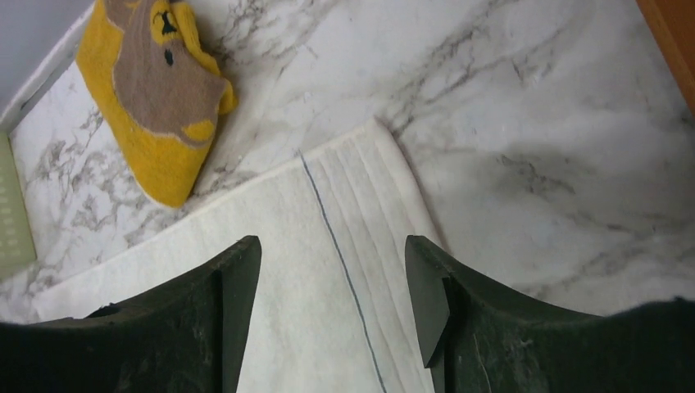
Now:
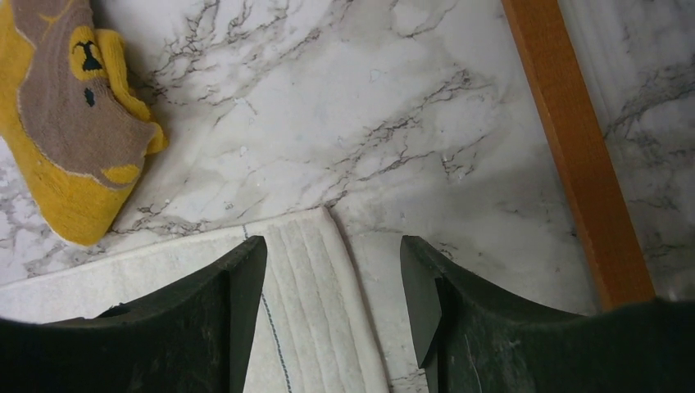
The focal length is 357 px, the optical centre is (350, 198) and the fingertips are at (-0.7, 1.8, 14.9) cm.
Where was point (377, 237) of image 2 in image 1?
[448, 160]
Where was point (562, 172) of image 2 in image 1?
[668, 51]
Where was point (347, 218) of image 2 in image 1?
[415, 145]
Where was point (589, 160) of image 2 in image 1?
out of view
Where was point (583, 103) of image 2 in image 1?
out of view
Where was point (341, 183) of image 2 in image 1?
[406, 110]
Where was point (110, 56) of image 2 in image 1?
[183, 22]
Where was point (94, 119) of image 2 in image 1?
[174, 78]
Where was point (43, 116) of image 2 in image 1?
[133, 86]
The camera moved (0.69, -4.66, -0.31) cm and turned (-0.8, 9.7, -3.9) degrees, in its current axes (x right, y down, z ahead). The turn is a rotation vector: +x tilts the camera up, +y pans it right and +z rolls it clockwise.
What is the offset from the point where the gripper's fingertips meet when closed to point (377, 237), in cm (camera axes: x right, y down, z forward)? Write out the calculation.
Same point in image 1: (448, 160)
Lens distortion: small
Corrected for the turn = (448, 160) rotated by (0.8, -9.7, 3.9) degrees = (388, 161)
Disparity in y = 161 - 237 = -76 px
Pixels from centre = 161 - 198 = -37 px
Depth = (focal length · move down - pixels from centre · move ahead) / disparity = (357 · (-4.66) - (-37) · (-0.31)) / (-76) = (-1663.62 - 11.47) / (-76) = -1675.09 / (-76) = 22.0 cm
Right of the camera = (x - centre x) · depth / focal length = (377 - 350) · 22.0 / 357 = 1.7 cm
Down from the camera = (y - centre y) · depth / focal length = (237 - 198) · 22.0 / 357 = 2.4 cm
Offset = (right, down, depth) - fingertips = (1.7, 2.4, 22.0) - (-0.7, 1.8, 14.9) = (2.4, 0.6, 7.1) cm
Would closing now pinch that exact spot? no
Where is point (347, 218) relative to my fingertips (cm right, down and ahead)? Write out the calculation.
Same point in image 1: (415, 145)
Lens distortion: small
Corrected for the turn = (415, 145) rotated by (0.8, -9.7, 3.9) degrees = (358, 143)
Disparity in y = 143 - 218 = -75 px
Pixels from centre = 143 - 198 = -55 px
Depth = (focal length · move down - pixels from centre · move ahead) / disparity = (357 · (-4.66) - (-55) · (-0.31)) / (-75) = (-1663.62 - 17.05) / (-75) = -1680.67 / (-75) = 22.4 cm
Right of the camera = (x - centre x) · depth / focal length = (347 - 350) · 22.4 / 357 = -0.2 cm
Down from the camera = (y - centre y) · depth / focal length = (218 - 198) · 22.4 / 357 = 1.3 cm
Offset = (right, down, depth) - fingertips = (-0.2, 1.3, 22.4) - (-0.7, 1.8, 14.9) = (0.5, -0.5, 7.5) cm
Would closing now pinch that exact spot? no
